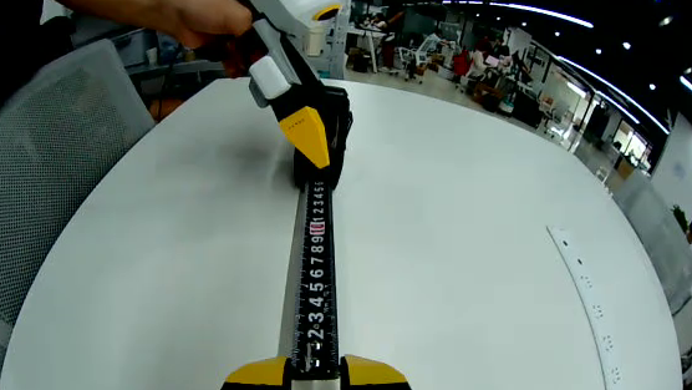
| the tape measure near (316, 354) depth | 12.1cm |
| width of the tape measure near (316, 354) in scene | 2.1cm |
